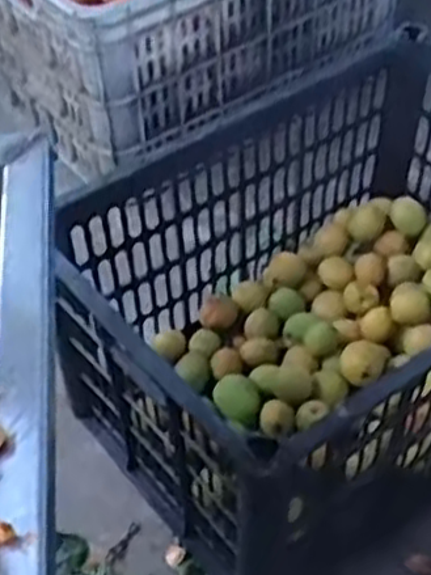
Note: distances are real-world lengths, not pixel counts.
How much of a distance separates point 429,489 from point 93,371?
36.5cm

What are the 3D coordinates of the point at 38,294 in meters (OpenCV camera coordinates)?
(-0.090, 0.004, 0.440)

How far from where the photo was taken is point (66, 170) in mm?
1295

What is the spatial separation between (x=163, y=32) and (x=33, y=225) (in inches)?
26.59

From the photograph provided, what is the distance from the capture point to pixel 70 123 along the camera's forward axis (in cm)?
121.8

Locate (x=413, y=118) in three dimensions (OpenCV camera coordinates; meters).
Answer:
(0.235, -0.199, 1.062)

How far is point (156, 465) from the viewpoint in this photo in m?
0.843

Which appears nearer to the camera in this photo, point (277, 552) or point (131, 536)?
point (277, 552)

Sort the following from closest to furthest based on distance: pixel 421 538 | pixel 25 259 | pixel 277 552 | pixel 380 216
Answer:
pixel 25 259, pixel 277 552, pixel 421 538, pixel 380 216

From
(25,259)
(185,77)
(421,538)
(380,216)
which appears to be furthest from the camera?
(185,77)

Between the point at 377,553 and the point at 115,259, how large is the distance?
390 millimetres

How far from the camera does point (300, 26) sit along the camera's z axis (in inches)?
50.10

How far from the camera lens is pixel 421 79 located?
1.020m

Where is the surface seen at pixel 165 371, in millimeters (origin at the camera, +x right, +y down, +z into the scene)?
(-37, 63, 640)

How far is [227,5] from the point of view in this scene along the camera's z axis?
1.138 meters

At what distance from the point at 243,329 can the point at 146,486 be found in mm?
221

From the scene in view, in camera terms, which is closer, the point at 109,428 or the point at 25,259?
the point at 25,259

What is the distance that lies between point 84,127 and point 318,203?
1.106ft

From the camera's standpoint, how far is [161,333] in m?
0.995

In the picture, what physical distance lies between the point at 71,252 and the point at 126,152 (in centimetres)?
36.3

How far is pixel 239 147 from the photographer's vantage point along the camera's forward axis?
89.7 centimetres

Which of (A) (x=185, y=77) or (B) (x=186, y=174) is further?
(A) (x=185, y=77)

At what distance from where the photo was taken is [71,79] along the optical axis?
1.134m
